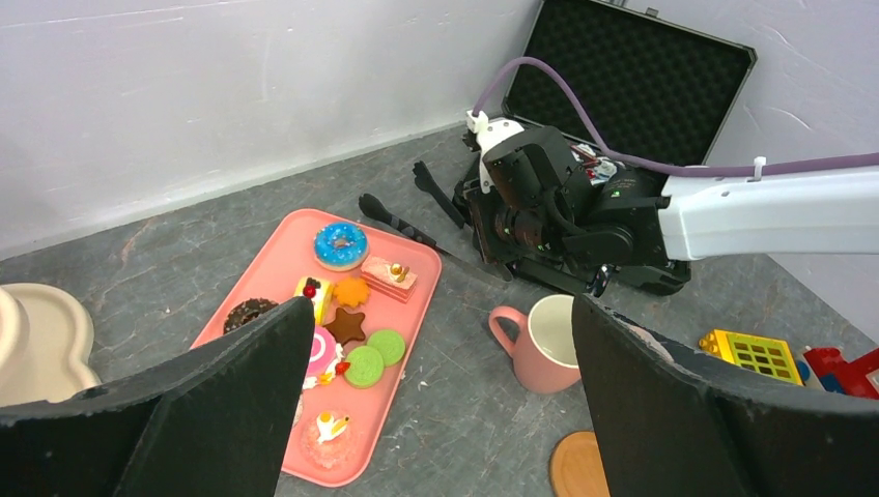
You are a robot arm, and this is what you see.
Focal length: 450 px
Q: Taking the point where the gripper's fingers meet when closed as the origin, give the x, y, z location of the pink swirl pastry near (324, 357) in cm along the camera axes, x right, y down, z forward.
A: (-12.3, 9.3, 31.2)
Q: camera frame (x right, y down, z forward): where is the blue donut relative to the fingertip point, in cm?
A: (-13.2, -3.0, 41.7)
